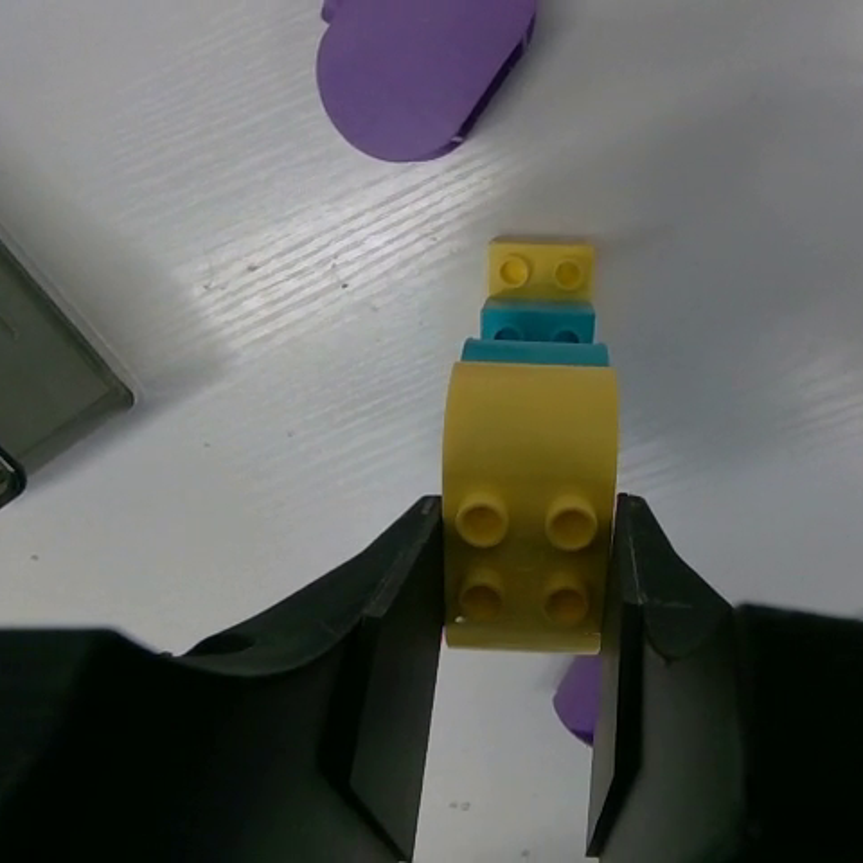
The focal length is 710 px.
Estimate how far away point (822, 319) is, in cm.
22.4
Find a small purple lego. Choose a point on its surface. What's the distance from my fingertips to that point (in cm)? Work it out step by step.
Where the fingertips would meet: pixel (501, 517), depth ~ 14.9 cm
Small purple lego: pixel (412, 71), depth ~ 17.1 cm
Forward = object depth - fingertip depth = 17.1 - 14.9 = 2.2 cm
Right of the fingertips ~ -2.3 cm
Down from the fingertips ~ -10.6 cm
Straight-line distance = sqrt(forward**2 + right**2 + down**2) = sqrt(2.2**2 + (-2.3)**2 + (-10.6)**2) = 11.1 cm
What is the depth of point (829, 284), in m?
0.220
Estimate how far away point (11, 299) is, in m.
0.222
